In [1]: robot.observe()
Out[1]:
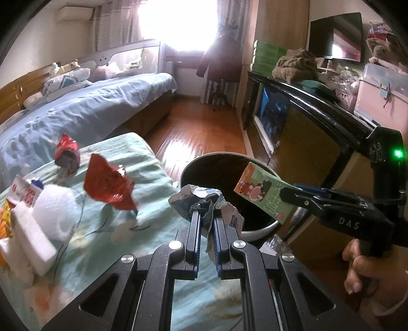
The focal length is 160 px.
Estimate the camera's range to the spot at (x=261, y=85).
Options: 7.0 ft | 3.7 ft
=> 3.7 ft
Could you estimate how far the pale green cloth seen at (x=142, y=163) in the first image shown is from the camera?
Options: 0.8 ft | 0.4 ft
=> 0.8 ft
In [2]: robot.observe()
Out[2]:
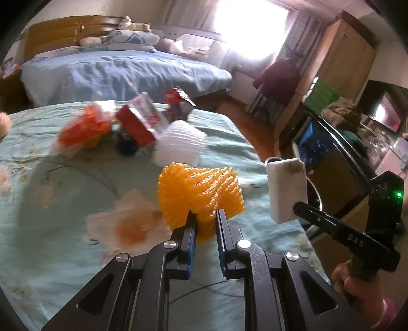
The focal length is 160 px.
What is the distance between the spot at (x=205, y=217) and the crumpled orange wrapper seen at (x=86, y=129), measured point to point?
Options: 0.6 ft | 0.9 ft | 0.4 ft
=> 0.6 ft
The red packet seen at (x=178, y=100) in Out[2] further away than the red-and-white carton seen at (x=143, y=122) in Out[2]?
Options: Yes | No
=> Yes
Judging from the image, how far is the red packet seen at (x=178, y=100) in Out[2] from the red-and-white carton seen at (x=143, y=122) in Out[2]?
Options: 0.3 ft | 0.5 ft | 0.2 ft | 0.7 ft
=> 0.5 ft
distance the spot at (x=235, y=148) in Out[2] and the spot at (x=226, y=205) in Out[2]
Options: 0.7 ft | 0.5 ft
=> 0.7 ft
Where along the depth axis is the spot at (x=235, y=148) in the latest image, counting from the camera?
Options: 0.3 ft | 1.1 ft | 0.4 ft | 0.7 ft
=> 1.1 ft
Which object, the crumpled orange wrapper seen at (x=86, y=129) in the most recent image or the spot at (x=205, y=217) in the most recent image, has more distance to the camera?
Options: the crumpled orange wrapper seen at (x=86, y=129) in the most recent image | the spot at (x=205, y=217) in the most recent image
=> the crumpled orange wrapper seen at (x=86, y=129) in the most recent image
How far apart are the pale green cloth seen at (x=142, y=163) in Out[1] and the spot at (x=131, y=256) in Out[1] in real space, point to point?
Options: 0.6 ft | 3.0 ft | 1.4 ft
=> 0.6 ft
